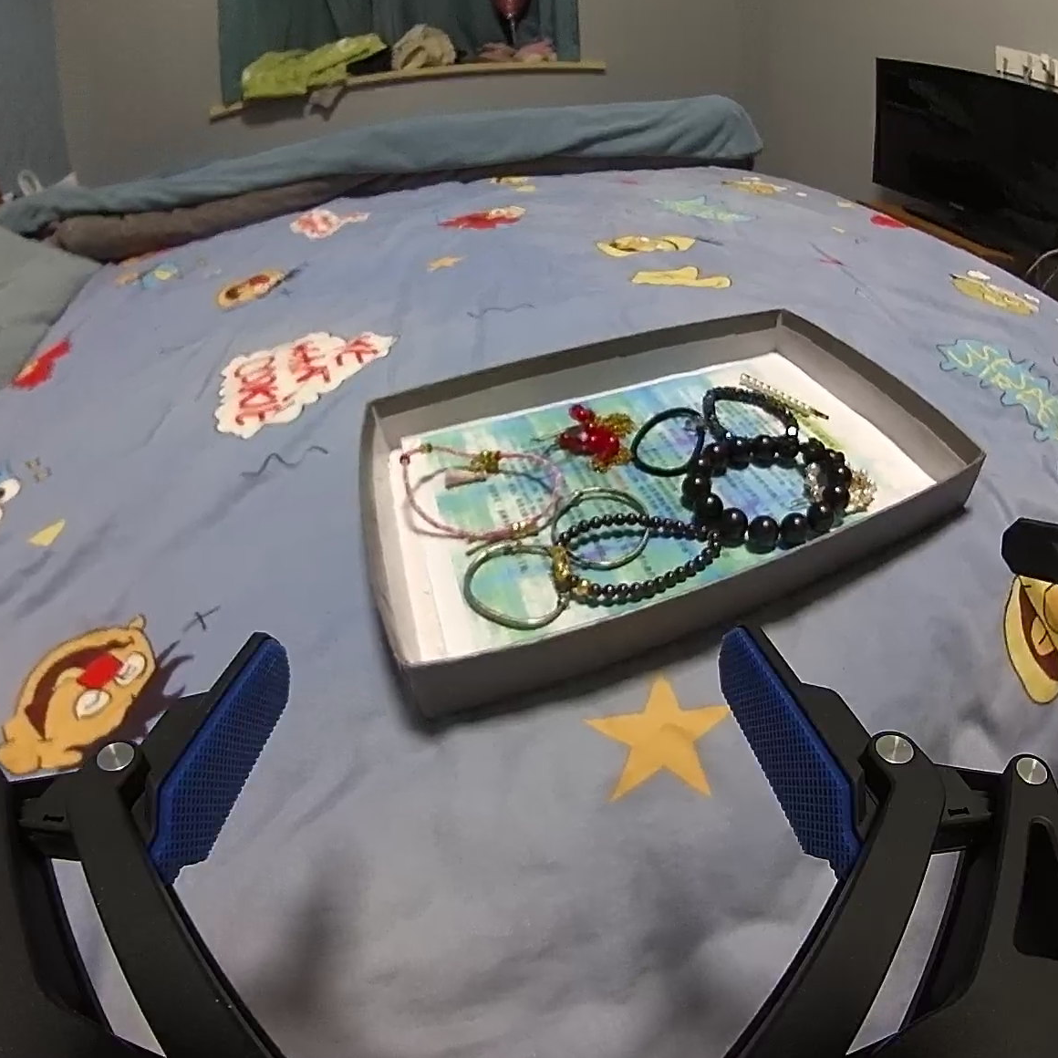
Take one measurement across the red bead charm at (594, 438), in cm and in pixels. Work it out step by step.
True span ≈ 3.9 cm
Edge pixels: (563, 431), (628, 447)
Apparent span = √((628 − 563)² + (447 − 431)²) = 67 px
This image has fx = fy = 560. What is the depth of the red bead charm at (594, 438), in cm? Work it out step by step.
Distance from the camera = focal length × true span / apparent span = 560 × 3.9 / 67 = 32.6 cm
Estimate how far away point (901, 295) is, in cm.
46.4
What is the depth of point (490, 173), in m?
1.071
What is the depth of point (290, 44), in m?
1.867
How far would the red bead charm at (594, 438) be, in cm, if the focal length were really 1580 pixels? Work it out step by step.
Distance from the camera = focal length × true span / apparent span = 1580 × 3.9 / 67 = 92.0 cm
